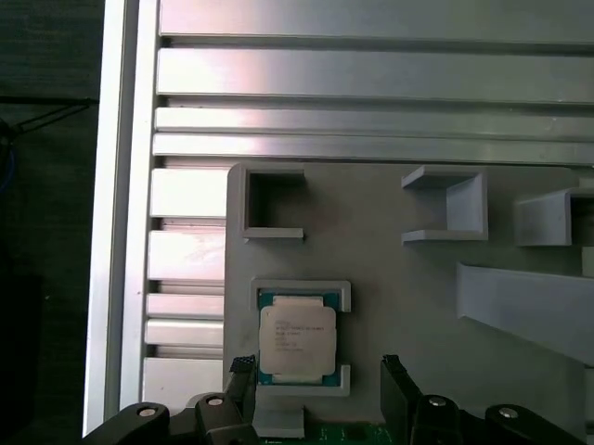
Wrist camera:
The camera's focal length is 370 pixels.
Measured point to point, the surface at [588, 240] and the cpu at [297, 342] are 17.0 centimetres apart.
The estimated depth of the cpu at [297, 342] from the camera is 20.7 centimetres.
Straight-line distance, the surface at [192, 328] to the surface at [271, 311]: 5.8 centimetres.
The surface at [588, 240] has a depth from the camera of 19.9 centimetres.
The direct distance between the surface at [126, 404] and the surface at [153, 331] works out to 5.0 centimetres.
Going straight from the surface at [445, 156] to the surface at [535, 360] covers 13.6 centimetres.
